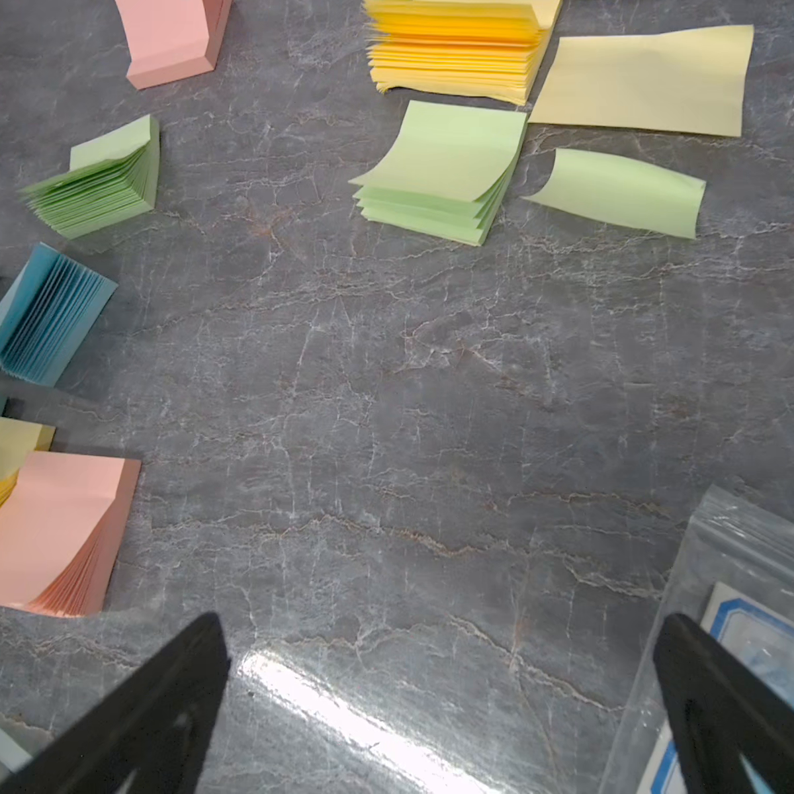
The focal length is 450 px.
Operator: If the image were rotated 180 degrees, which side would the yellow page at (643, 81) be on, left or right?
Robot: Left.
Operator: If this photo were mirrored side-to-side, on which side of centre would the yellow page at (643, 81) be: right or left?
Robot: Left.
